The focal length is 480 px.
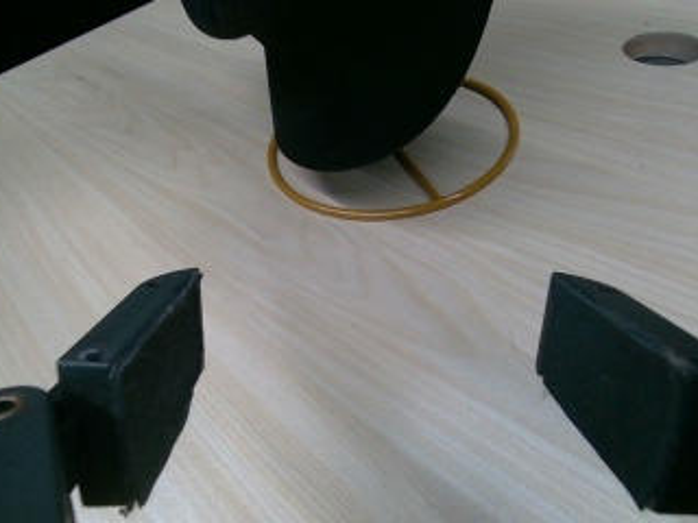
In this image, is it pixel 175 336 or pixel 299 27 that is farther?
pixel 299 27

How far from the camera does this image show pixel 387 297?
22.5cm

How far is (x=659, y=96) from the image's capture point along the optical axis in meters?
0.296

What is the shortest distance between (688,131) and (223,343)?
0.275 metres

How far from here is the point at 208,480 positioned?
0.588 ft

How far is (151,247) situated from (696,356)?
26.6 centimetres

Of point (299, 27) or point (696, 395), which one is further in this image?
point (299, 27)

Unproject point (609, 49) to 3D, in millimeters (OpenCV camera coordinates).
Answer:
(183, -150, 341)

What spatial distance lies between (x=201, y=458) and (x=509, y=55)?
0.338 metres

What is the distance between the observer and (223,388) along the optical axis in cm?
20.5

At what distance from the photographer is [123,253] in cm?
27.4

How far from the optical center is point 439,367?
19.7 centimetres

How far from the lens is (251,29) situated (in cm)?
19.9

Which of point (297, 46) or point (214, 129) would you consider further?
point (214, 129)

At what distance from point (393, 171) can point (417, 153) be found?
2.1cm

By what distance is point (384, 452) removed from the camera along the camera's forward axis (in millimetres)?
177

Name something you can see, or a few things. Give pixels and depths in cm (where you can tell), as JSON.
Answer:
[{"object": "ring", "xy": [472, 186]}, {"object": "cap", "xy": [354, 66], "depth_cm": 20.5}]

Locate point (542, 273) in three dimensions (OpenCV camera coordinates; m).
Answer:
(0.088, 0.006, 0.221)
